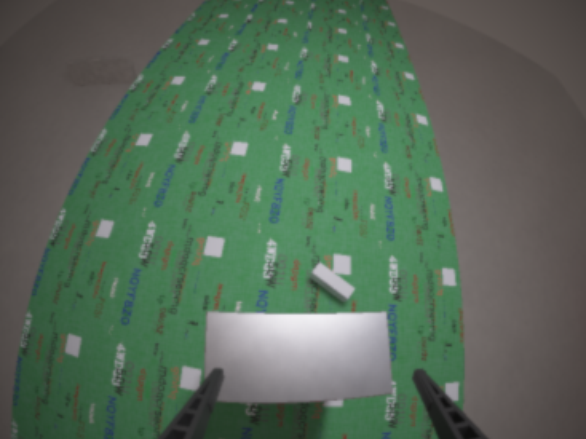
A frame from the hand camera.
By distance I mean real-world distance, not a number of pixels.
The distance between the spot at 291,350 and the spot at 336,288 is 19 centimetres.
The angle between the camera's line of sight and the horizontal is 61°.
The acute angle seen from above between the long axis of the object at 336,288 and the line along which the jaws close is 35°.
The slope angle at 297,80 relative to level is 0°.
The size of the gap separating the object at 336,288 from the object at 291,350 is 5 centimetres.
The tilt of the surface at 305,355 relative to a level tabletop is 0°.
